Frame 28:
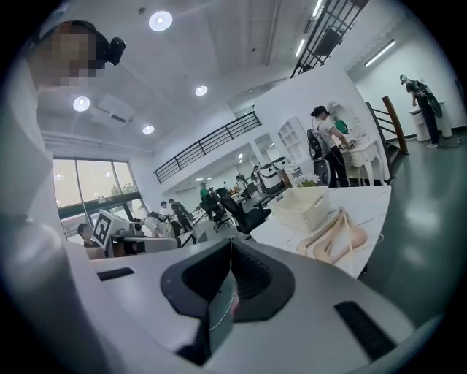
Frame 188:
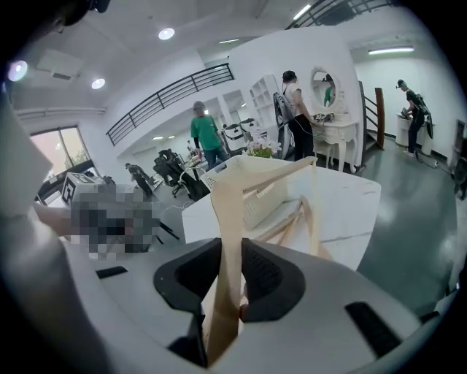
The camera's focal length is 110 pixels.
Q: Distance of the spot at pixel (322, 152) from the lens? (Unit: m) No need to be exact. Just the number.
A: 1.5
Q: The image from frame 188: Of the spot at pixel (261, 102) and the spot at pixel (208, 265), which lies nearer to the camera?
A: spot at pixel (208, 265)
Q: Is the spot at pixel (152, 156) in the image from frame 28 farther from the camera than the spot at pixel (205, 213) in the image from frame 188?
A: Yes
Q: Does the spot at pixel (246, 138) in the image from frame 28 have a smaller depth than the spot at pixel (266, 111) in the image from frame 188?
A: No
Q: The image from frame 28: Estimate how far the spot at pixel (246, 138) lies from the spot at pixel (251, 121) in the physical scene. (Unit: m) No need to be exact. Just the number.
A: 0.9
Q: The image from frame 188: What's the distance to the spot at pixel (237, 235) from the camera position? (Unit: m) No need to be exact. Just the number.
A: 0.1
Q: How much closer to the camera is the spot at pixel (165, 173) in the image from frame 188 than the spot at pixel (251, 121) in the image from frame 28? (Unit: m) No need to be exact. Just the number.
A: 2.1
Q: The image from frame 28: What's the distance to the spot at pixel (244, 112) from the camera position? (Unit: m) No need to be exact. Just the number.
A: 4.7
